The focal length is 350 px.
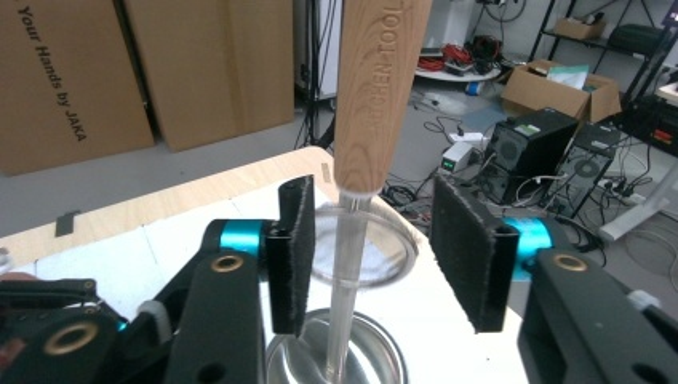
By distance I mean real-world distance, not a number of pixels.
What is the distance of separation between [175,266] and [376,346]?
0.266 metres

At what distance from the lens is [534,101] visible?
232.3 centimetres

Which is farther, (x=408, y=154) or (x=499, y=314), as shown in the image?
(x=408, y=154)

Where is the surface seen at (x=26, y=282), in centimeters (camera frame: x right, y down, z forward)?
(-21.6, 6.3, 23.9)

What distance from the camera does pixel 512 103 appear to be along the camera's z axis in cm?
248.7

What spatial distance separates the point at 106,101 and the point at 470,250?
1905 mm

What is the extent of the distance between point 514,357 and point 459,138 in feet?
6.132

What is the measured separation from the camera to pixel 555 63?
2581mm

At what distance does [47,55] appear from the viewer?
1372 mm

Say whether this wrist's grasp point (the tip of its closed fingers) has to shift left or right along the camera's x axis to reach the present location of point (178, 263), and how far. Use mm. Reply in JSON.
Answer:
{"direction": "left", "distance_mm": 212}

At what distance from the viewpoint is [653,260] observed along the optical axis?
1423mm

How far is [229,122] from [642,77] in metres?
2.727

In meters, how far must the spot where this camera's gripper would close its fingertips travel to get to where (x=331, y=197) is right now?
0.463

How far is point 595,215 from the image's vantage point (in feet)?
5.300

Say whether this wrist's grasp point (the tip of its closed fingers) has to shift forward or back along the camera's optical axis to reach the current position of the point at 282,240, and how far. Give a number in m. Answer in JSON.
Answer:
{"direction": "back", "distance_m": 0.039}

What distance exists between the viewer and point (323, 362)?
0.345 meters

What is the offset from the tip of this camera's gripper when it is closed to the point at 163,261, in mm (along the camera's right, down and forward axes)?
(-232, 83, 329)

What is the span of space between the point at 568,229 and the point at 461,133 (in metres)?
0.855

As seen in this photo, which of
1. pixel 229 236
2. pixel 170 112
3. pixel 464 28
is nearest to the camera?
pixel 229 236

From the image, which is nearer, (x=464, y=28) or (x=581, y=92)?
(x=581, y=92)

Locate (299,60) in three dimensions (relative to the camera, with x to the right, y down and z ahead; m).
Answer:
(-0.235, -0.801, 2.113)

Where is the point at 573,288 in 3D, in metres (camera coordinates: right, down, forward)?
(0.040, 0.017, 0.059)

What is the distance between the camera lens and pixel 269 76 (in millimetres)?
1900

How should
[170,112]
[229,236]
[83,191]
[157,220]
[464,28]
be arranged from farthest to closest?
[464,28]
[170,112]
[83,191]
[157,220]
[229,236]

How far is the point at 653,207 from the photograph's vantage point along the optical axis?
1.548 m

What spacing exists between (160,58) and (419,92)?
6.117 ft
